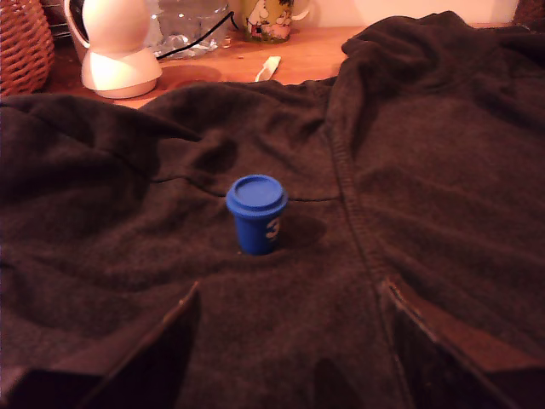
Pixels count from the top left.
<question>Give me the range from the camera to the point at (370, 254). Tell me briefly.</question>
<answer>In this image, the depth of the point at (370, 254) is roughly 9.3in.</answer>
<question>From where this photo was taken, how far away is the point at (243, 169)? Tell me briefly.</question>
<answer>The point at (243, 169) is at a depth of 12.4in.</answer>
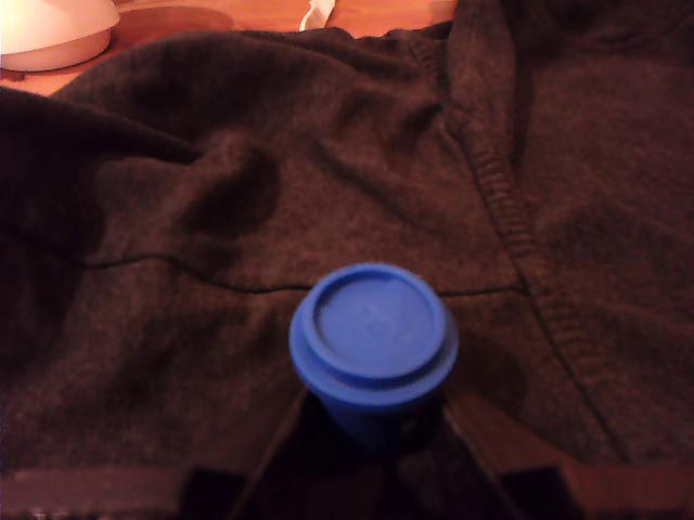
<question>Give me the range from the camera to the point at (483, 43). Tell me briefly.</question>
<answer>In this image, the depth of the point at (483, 43) is roughly 9.8in.</answer>
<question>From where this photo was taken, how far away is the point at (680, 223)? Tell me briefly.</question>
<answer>The point at (680, 223) is at a depth of 7.6in.</answer>
